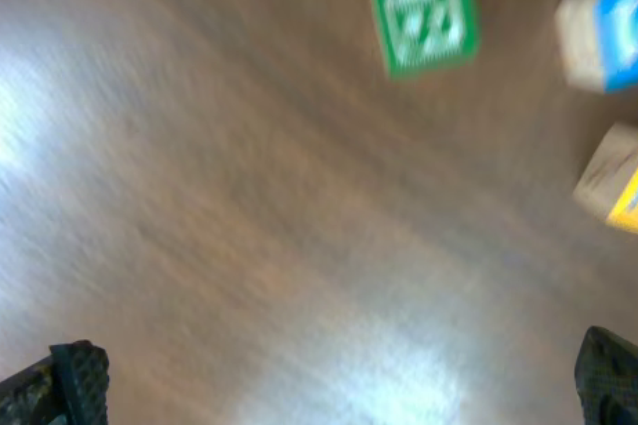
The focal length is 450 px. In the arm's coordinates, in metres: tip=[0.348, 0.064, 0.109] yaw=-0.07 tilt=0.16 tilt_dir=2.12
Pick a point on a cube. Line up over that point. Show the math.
Cube: at (635, 20)
Spot straight below the gripper: (349, 198)
Error right in the picture ≈ 0.090 m
Error up in the picture ≈ 0.074 m
Picture right, in the arm's axes = (cos(yaw), sin(yaw)) = (cos(-0.07), sin(-0.07)) = (0.998, -0.070)
Picture up, in the arm's axes = (-sin(yaw), cos(yaw)) = (0.070, 0.998)
Move = error right × picture right + error up × picture up = 0.090 × (0.998, -0.070) + 0.074 × (0.070, 0.998) = (0.095, 0.068) m
Goal = tip + move = (0.348, 0.064) + (0.095, 0.068) = (0.443, 0.132) m
Distance to move = √(0.095² + 0.068²) = 0.117 m
Already lined up (within 0.02 m)? 0.117 ≥ 0.02, so no
